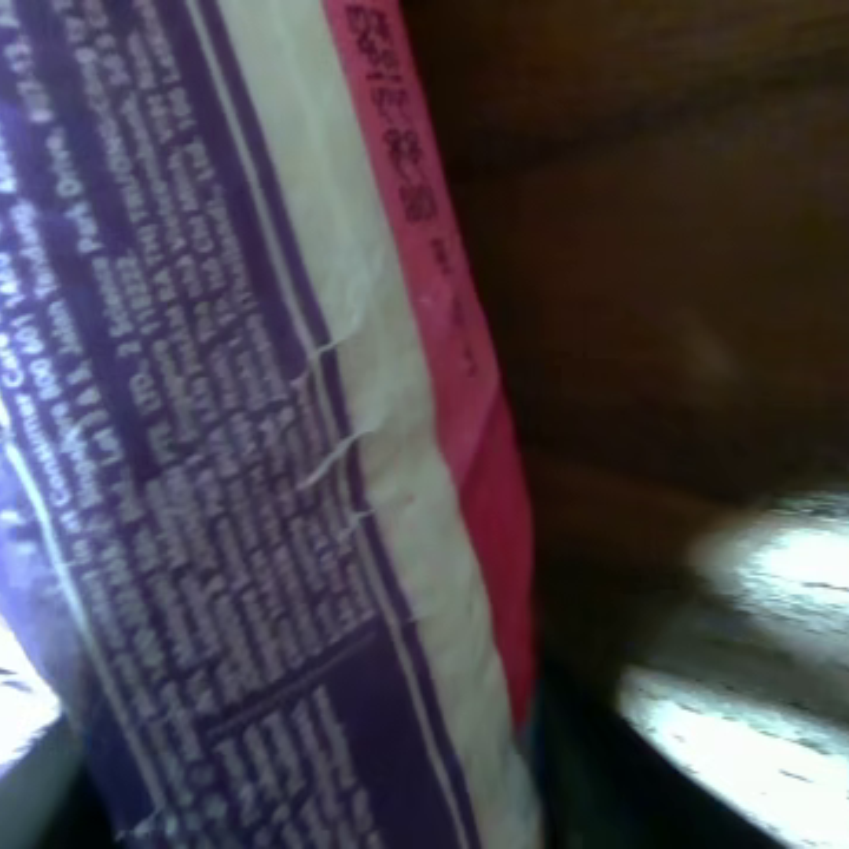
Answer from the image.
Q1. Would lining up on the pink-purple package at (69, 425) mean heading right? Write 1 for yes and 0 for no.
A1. 0

